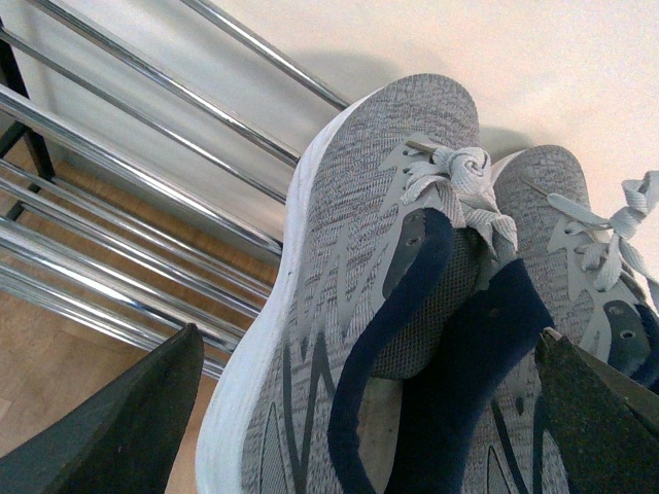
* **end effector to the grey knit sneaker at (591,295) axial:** 9 cm.
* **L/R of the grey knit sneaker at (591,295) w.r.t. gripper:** Right.
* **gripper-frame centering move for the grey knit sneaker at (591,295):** Right: 12 cm; down: 5 cm.
